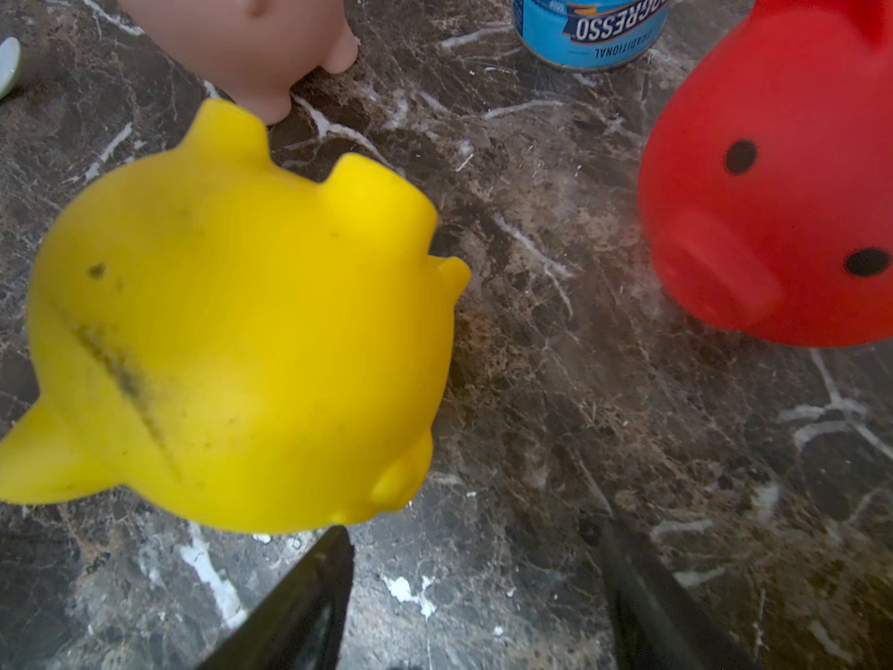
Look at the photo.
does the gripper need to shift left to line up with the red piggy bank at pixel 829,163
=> No
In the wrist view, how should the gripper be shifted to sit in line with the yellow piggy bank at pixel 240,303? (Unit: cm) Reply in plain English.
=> Just 5.0 centimetres to the left and 5.8 centimetres up.
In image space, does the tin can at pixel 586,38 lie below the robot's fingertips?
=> No.
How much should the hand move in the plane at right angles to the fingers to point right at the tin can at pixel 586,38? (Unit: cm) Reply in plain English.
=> Move 5.3 centimetres to the right and 12.6 centimetres up to align with the tin can at pixel 586,38.
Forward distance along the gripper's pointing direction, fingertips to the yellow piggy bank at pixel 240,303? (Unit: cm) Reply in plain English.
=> About 1.0 centimetres.
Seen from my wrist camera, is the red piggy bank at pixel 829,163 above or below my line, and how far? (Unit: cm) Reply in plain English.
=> Just 8.2 centimetres up.
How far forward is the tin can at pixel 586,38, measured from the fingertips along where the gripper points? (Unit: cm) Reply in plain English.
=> Close to 16.2 centimetres.
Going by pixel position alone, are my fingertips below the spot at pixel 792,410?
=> Yes.
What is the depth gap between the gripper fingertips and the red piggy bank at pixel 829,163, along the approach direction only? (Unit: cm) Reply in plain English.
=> 3.0 centimetres or so.
